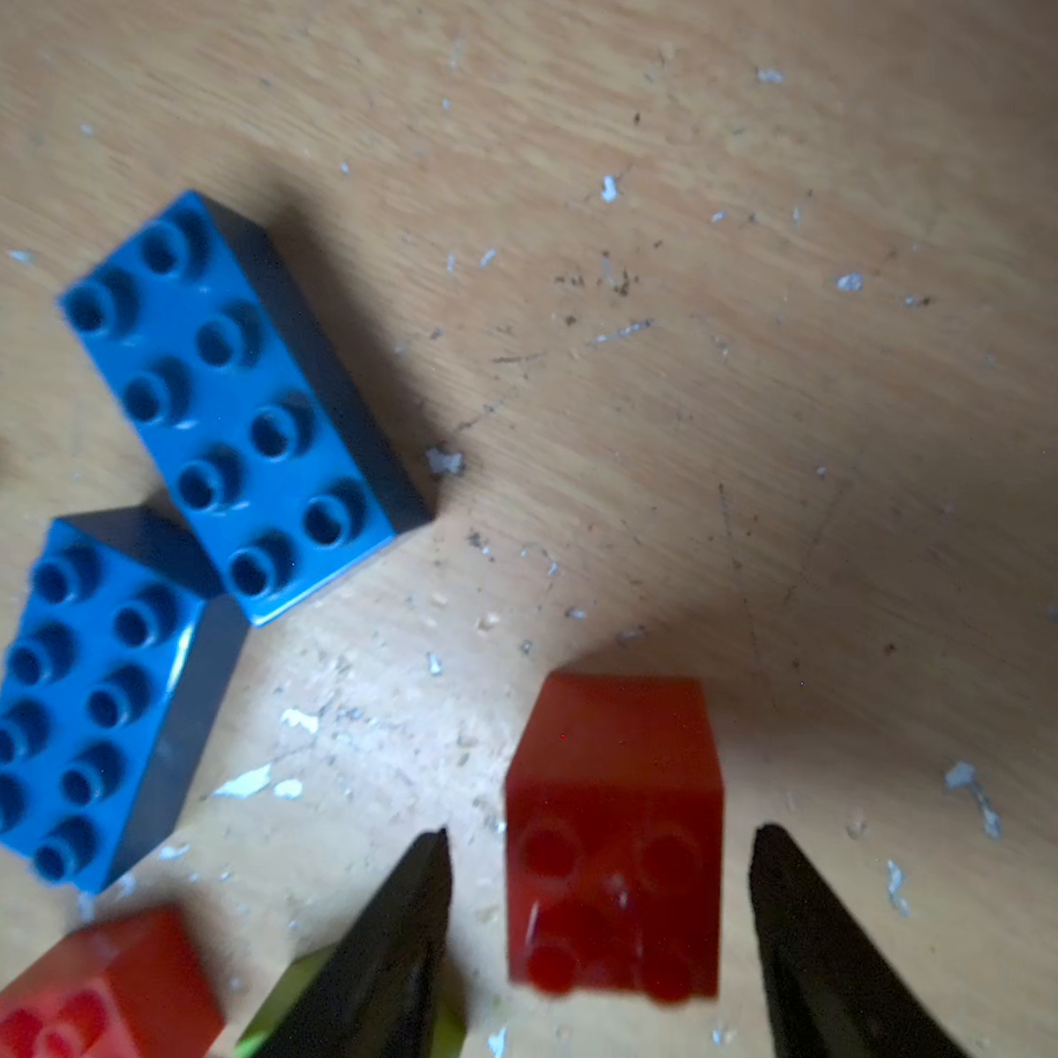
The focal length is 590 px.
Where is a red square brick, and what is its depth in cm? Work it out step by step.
Location: (612, 823)
Edges: (506, 835), (722, 842)
Span in the image = √((722 - 506)² + (842 - 835)²) = 216 px
True span ≈ 3.0 cm
Distance from the camera = focal length · true span / span in the image = 590 · 3.0 / 216 = 8.2 cm
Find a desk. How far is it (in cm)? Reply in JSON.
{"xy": [1010, 366], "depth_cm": 10.6}
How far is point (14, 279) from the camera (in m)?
0.121
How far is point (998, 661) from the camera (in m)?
0.113
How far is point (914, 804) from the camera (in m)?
0.118
